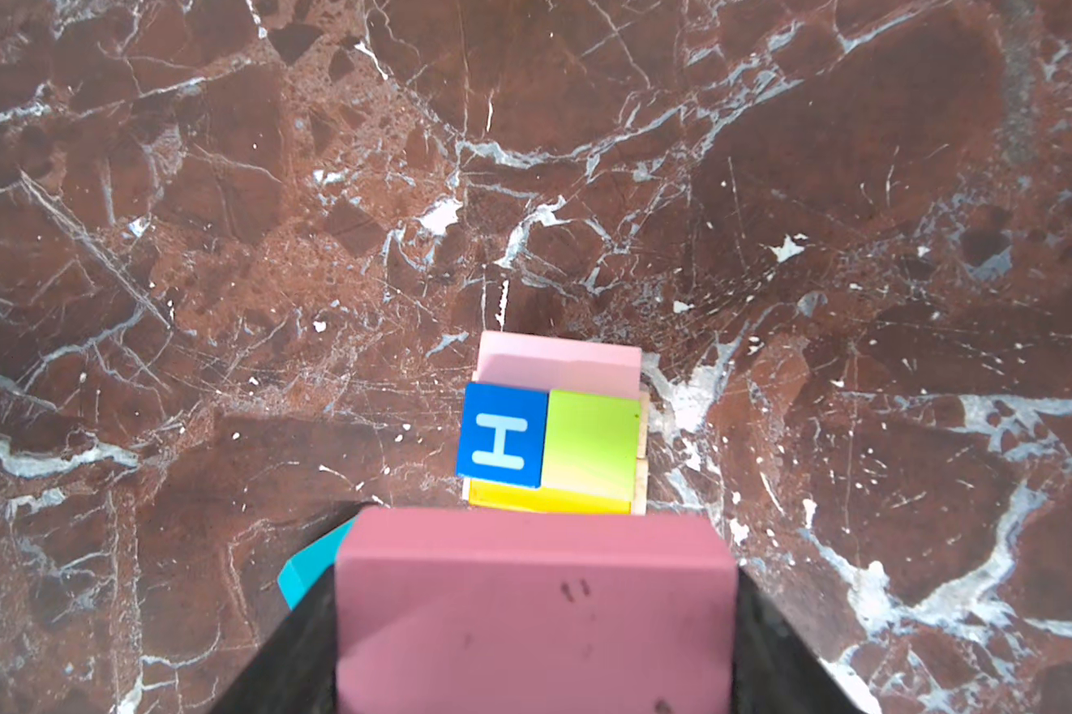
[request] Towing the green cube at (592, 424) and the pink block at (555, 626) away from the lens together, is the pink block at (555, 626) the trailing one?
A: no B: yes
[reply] B
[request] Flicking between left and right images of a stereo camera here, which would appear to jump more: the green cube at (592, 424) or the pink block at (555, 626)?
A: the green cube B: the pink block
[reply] B
